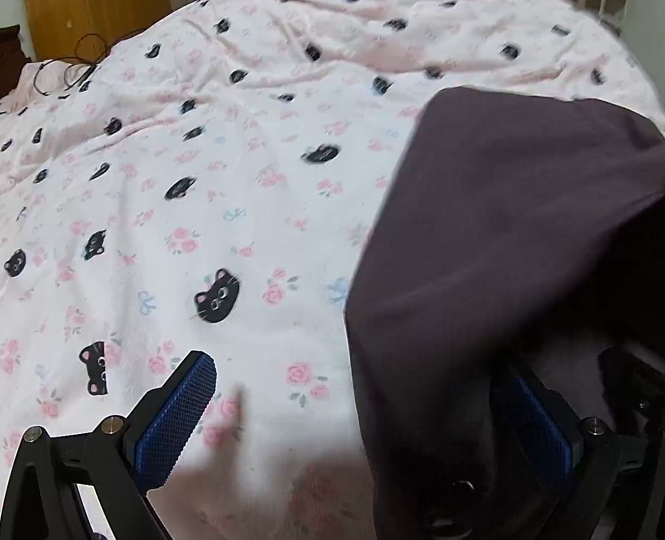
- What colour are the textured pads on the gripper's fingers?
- The textured pads are dark blue.
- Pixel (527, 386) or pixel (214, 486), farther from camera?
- Pixel (214, 486)
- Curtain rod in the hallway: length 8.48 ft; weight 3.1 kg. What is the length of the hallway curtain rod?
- 8.48 ft
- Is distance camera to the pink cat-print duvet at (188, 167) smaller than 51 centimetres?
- Yes
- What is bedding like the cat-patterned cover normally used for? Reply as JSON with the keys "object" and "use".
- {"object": "bed cover", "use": "covering a bed or keeping a sleeper warm"}
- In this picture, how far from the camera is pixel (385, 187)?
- 22.3 centimetres
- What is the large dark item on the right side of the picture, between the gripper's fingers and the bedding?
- It is a piece of dark fabric.
